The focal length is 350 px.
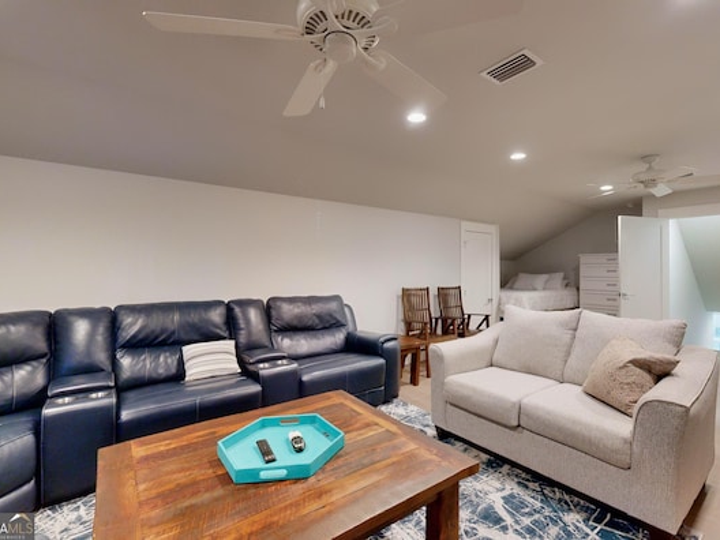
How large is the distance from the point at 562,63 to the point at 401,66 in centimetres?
112

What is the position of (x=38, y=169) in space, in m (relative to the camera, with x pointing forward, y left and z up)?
(2.99, 2.51, 0.79)

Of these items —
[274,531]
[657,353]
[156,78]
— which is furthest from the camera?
[156,78]

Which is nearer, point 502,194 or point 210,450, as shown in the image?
point 210,450

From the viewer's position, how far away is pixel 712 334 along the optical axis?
6.30 m

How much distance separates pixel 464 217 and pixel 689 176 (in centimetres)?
287

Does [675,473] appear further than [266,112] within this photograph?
No

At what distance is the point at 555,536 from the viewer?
61.4 inches

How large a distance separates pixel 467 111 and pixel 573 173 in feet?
8.09

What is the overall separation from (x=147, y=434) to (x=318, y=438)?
1324 mm

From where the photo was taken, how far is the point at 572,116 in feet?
8.49

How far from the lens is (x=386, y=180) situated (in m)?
4.24

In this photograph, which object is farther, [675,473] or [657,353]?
[657,353]

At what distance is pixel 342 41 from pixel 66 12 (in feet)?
4.59

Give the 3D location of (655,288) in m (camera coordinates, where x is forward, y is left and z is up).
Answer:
(4.51, -4.16, -0.26)

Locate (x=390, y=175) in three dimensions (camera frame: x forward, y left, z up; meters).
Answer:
(4.16, -0.39, 1.14)

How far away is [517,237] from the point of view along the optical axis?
22.7ft

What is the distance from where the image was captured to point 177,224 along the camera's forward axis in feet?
11.6

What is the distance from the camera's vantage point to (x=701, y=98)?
2222mm

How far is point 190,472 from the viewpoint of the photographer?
4.38 ft

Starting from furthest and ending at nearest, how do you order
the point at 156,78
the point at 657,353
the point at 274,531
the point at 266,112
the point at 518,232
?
1. the point at 518,232
2. the point at 266,112
3. the point at 156,78
4. the point at 657,353
5. the point at 274,531

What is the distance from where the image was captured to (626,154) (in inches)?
134

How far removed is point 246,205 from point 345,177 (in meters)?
1.13
